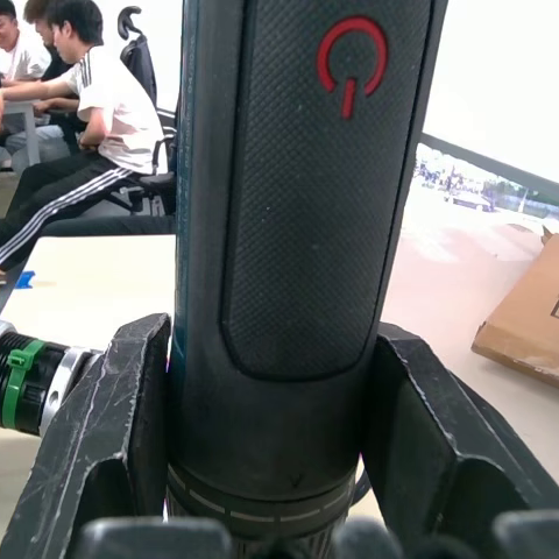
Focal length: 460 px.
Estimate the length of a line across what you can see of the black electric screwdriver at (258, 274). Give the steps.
True size ≈ 3.1 cm
Endpoints: (178, 271), (387, 279)
Size in the image = √((387 - 178)² + (279 - 271)²) = 209 px
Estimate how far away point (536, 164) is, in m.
0.874
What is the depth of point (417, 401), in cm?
6.5
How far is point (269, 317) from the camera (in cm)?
6.5
